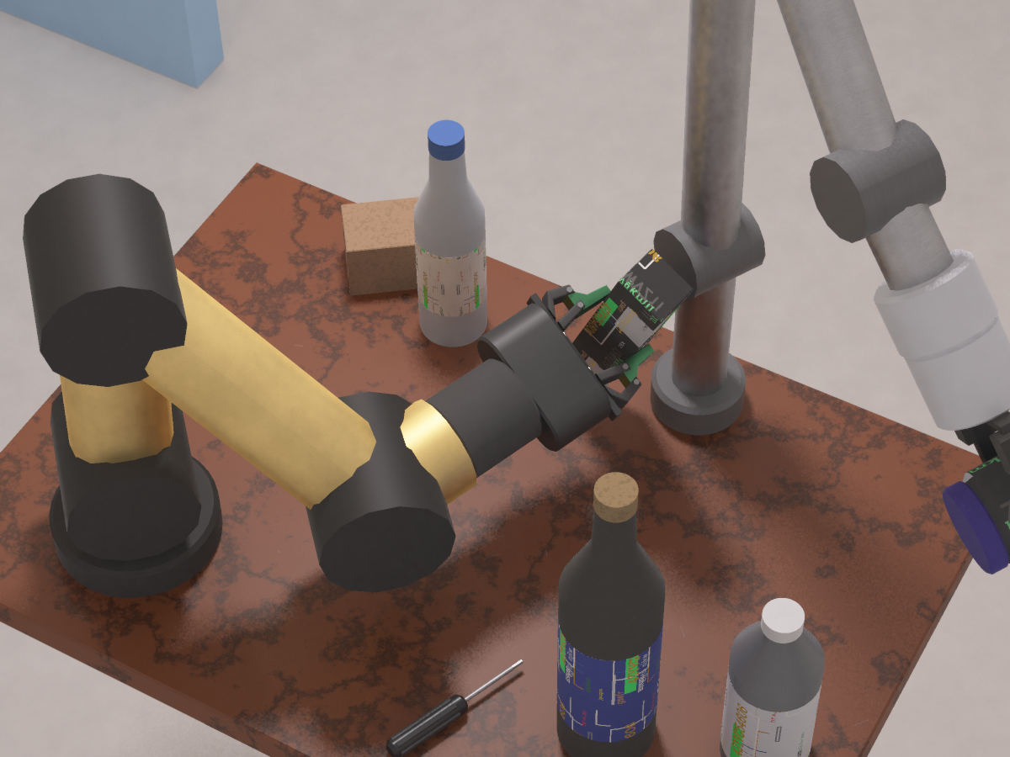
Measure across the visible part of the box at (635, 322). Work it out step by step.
Actual size ≈ 4.7 cm
Endpoints: (606, 297), (652, 336)
Size in pixels = √((652 − 606)² + (336 − 297)²) = 60 px
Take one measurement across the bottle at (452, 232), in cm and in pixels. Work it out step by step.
Actual size ≈ 5.8 cm
Endpoints: (415, 235), (485, 231)
Size in pixels = √((485 − 415)² + (235 − 231)²) = 70 px
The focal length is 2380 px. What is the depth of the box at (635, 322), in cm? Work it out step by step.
Distance = focal length × actual size / size in pixels = 2380 × 4.7 / 60 = 186.4 cm
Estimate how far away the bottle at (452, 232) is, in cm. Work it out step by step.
Distance = focal length × actual size / size in pixels = 2380 × 5.8 / 70 = 197.2 cm
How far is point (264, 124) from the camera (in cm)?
359.8
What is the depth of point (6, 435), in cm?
321.5
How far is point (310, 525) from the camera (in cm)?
180.5
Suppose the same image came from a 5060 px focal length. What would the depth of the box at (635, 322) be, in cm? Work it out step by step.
Distance = focal length × actual size / size in pixels = 5060 × 4.7 / 60 = 396.4 cm
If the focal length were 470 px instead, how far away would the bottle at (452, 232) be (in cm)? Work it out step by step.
Distance = focal length × actual size / size in pixels = 470 × 5.8 / 70 = 38.9 cm
